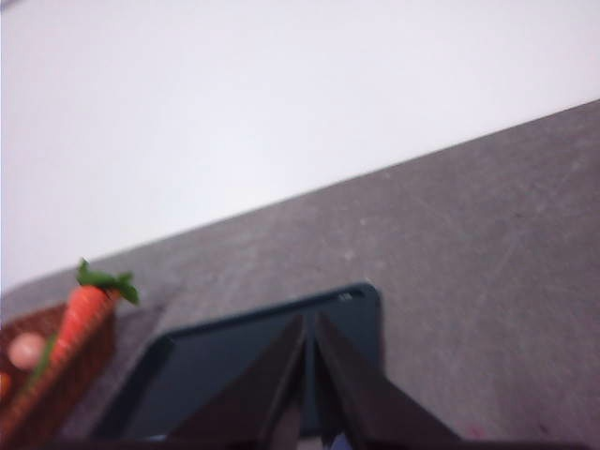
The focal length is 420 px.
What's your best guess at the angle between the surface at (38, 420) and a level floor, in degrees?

64

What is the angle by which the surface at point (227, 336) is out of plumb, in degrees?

89

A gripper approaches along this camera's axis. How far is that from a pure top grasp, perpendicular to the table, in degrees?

69

